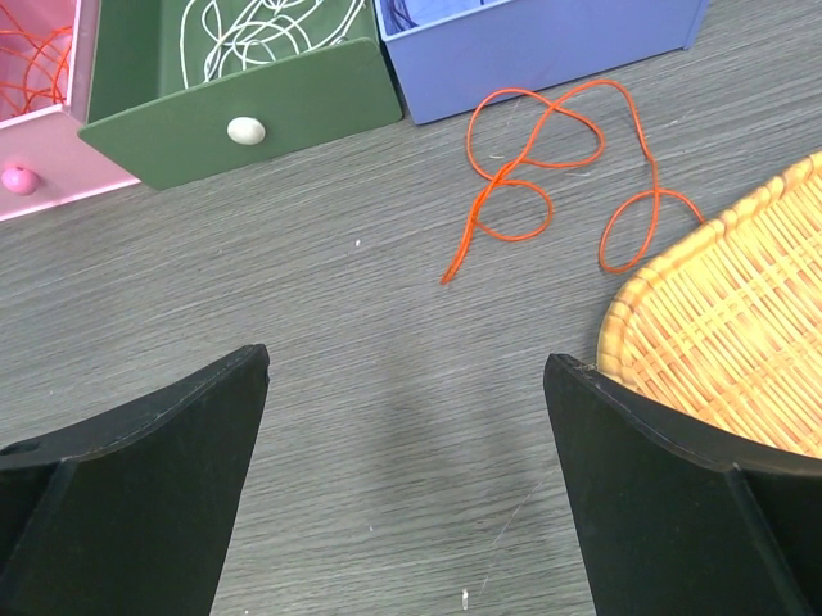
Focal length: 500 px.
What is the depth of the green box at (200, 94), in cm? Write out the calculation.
Real span ≈ 18.9 cm
Edges: (91, 94), (396, 94)
Span in pixels = 396 - 91 = 305 px
Distance = focal length × real span / span in pixels = 500 × 18.9 / 305 = 31.0 cm
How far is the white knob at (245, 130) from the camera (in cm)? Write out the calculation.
Real span ≈ 2.1 cm
Edges: (227, 130), (265, 130)
Span in pixels = 265 - 227 = 38 px
Distance = focal length × real span / span in pixels = 500 × 2.1 / 38 = 27.6 cm
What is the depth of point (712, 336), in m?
0.23
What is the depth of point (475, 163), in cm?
29.4
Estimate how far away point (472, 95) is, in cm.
29.3
